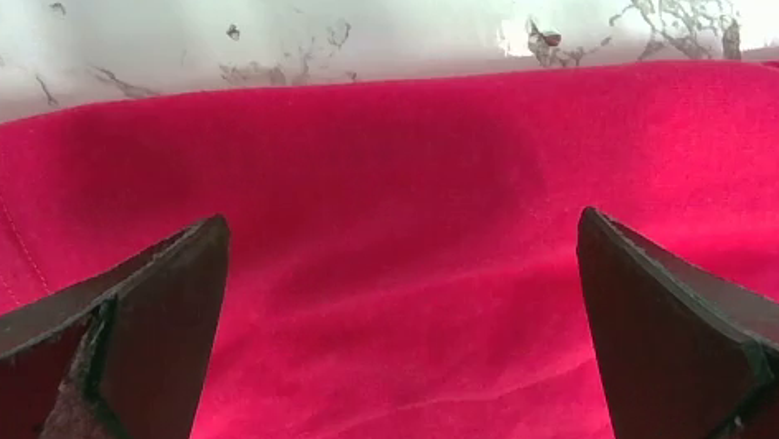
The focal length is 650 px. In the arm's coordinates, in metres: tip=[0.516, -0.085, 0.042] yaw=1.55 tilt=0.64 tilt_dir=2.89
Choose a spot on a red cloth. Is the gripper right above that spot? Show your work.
Red cloth: at (403, 383)
Where the gripper would land: (396, 218)
Gap right in the image ~ 0.003 m
Gap up in the image ~ -0.051 m
Image right, in the arm's axes = (cos(yaw), sin(yaw)) = (cos(1.55), sin(1.55)) = (0.021, 1.000)
Image up, in the arm's axes = (-sin(yaw), cos(yaw)) = (-1.000, 0.021)
Move = gap right * image right + gap up * image up = 0.003 * (0.021, 1.000) + (-0.051) * (-1.000, 0.021) = (0.051, 0.002) m
New position = tip + move = (0.516, -0.085) + (0.051, 0.002) = (0.567, -0.083) m
Distance to move = sqrt(0.051**2 + 0.002**2) = 0.051 m
Lined up (within 0.02 m)? 0.051 >= 0.02, so no
